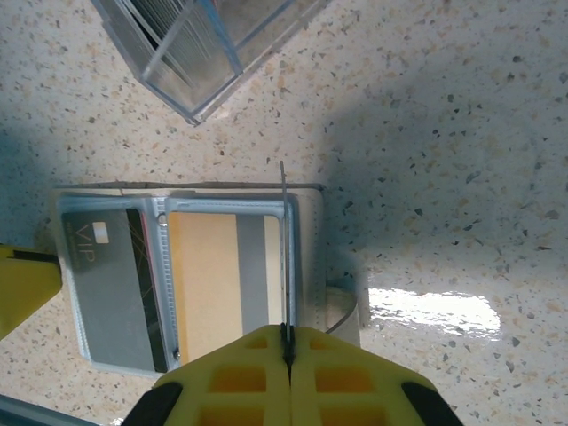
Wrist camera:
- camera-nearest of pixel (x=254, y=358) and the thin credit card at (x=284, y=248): Pixel (x=254, y=358)
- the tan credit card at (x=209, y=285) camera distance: 0.156 meters
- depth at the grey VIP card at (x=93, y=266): 0.180 meters
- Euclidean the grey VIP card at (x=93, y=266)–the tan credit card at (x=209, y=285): 0.070 meters
